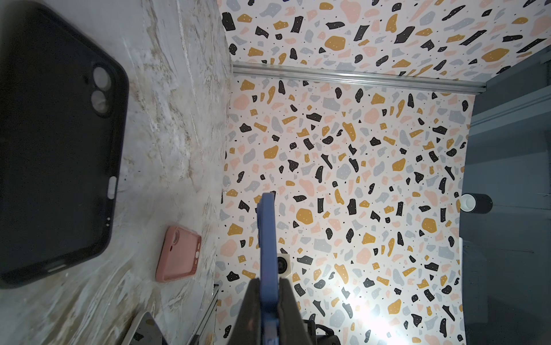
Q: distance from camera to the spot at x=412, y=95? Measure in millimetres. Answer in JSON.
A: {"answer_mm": 740}
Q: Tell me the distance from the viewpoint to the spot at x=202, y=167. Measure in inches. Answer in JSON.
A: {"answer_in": 16.5}
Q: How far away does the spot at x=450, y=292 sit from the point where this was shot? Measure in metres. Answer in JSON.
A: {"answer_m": 0.743}
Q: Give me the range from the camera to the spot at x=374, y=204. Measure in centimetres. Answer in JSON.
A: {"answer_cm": 73.1}
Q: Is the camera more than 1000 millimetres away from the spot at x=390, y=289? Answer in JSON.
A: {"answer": false}
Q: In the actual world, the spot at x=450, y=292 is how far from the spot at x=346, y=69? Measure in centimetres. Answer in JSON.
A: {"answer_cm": 87.8}
